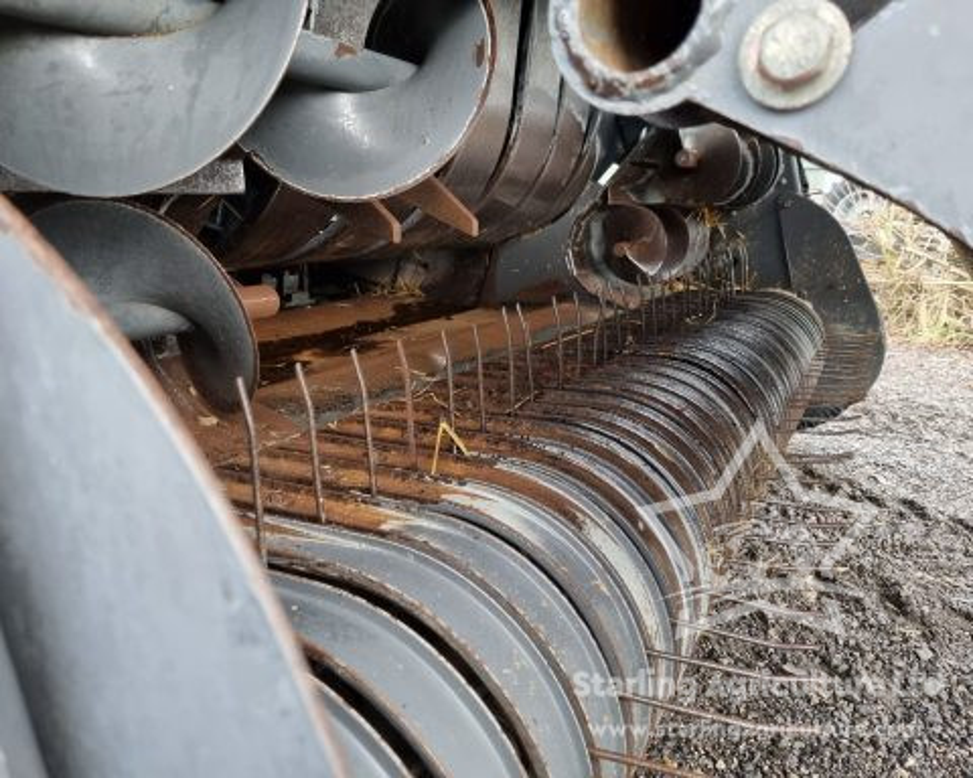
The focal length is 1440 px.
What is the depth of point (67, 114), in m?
0.850
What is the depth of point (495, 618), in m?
0.771
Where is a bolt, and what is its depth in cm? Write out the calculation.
Position in the image: (795, 49)
Opposite edges: (769, 80), (821, 19)
Span in pixels = √((821 - 769)² + (80 - 19)²) = 80 px
Physical span ≈ 3.2 cm
Depth = focal length · physical span / span in pixels = 1440 · 3.2 / 80 = 57.6 cm
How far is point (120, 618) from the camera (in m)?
0.518
